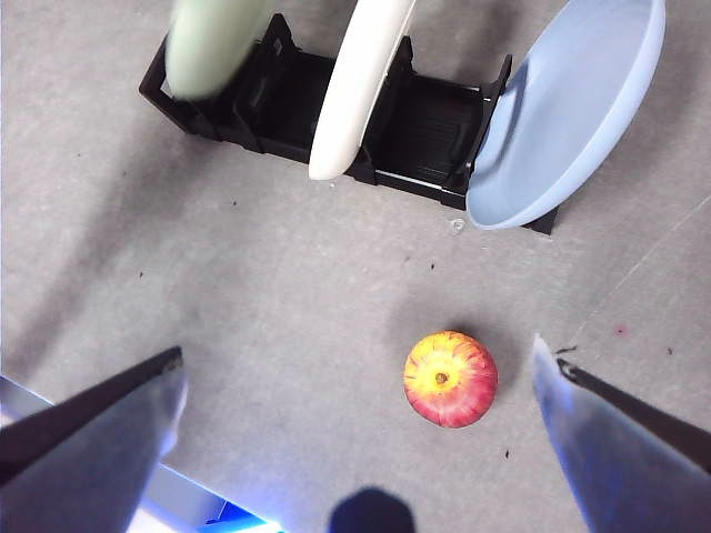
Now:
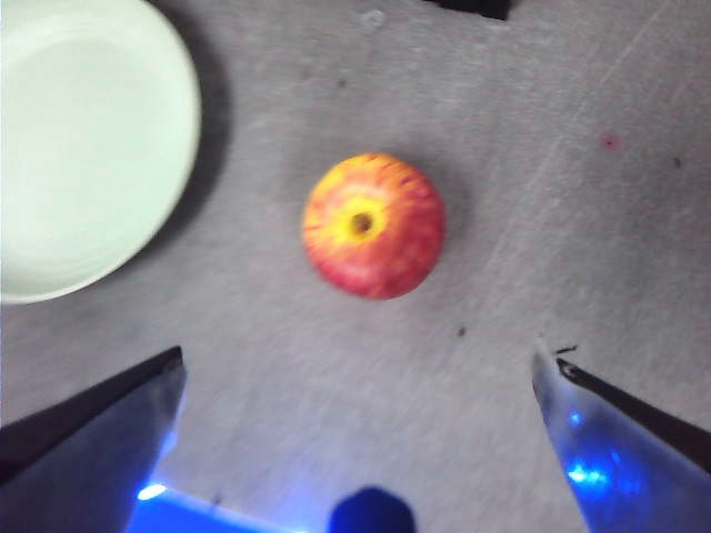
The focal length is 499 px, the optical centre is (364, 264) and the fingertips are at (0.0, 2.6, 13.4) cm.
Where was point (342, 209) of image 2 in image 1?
[429, 368]
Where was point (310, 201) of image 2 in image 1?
[409, 358]
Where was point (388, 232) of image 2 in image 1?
[458, 388]
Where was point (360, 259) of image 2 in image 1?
[439, 402]
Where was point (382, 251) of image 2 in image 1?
[454, 399]
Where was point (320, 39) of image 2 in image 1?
[420, 234]
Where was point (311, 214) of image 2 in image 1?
[410, 368]
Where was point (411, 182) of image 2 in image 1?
[475, 357]
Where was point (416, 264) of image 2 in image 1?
[476, 410]
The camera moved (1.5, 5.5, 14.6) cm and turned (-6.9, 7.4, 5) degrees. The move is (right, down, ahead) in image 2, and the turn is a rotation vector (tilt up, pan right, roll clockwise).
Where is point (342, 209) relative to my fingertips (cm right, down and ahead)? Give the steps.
Match in image 1: (429, 368)
Lens distortion: small
Without the rotation = (429, 368) rotated by (6.9, -7.4, -5) degrees = (370, 303)
Disparity in y = 303 - 209 = 94 px
Pixels from centre = 303 - 264 = 39 px
Depth = (focal length * move down - pixels from centre * move ahead) / disparity = (499 * 5.5 - 39 * 14.6) / 94 = (2744.5 - 569.4) / 94 = 2175.1 / 94 = 23.1 cm
Right of the camera = (x - centre x) * depth / focal length = (342 - 364) * 23.1 / 499 = -1.0 cm
Down from the camera = (y - centre y) * depth / focal length = (209 - 264) * 23.1 / 499 = -2.5 cm
From the fingertips = (right, down, depth) - fingertips = (-1.0, -2.5, 23.1) - (0.0, 2.6, 13.4) = (-1.0, -5.1, 9.7) cm
Would the fingertips close on that exact spot? no
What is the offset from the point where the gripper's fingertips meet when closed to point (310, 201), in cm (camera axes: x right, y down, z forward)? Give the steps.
Match in image 1: (409, 358)
Lens distortion: small
Without the rotation = (409, 358) rotated by (6.9, -7.4, -5) degrees = (350, 295)
Disparity in y = 295 - 201 = 94 px
Pixels from centre = 295 - 264 = 31 px
Depth = (focal length * move down - pixels from centre * move ahead) / disparity = (499 * 5.5 - 31 * 14.6) / 94 = (2744.5 - 452.6) / 94 = 2291.9 / 94 = 24.4 cm
Right of the camera = (x - centre x) * depth / focal length = (310 - 364) * 24.4 / 499 = -2.6 cm
Down from the camera = (y - centre y) * depth / focal length = (201 - 264) * 24.4 / 499 = -3.1 cm
From the fingertips = (right, down, depth) - fingertips = (-2.6, -3.1, 24.4) - (0.0, 2.6, 13.4) = (-2.6, -5.7, 11.0) cm
Would the fingertips close on that exact spot? no
